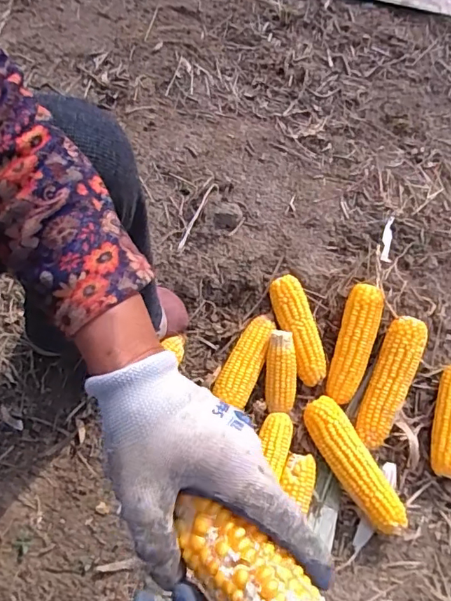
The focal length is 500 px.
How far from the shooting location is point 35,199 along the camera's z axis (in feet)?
0.98

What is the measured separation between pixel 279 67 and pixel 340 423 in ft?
2.24

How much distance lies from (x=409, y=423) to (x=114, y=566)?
1.467ft

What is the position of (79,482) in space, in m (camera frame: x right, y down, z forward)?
(-0.199, 0.246, 0.699)

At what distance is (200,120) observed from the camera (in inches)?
35.90

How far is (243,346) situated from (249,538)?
48.3 centimetres

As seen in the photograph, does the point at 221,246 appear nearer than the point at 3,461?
No

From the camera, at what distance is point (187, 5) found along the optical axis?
1008 millimetres

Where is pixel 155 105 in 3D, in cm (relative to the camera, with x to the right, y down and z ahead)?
(-13.2, -36.9, 92.1)

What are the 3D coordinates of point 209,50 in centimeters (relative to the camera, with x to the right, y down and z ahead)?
(-3.2, -50.0, 96.8)

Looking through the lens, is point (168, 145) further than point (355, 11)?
No

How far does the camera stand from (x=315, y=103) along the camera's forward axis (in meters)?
0.96

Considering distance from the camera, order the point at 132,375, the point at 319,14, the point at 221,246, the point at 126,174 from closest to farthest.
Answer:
the point at 132,375 → the point at 126,174 → the point at 221,246 → the point at 319,14

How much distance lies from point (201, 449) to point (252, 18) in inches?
38.70

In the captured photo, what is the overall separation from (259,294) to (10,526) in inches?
18.50

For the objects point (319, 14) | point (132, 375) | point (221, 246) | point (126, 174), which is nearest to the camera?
point (132, 375)

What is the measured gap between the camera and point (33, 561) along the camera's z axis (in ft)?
2.18

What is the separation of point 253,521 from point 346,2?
1.11 metres

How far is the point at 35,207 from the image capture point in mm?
299

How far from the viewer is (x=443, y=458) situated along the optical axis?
0.72 metres

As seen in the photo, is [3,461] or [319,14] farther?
[319,14]

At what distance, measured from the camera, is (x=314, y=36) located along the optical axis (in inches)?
39.86

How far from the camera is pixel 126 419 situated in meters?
0.28
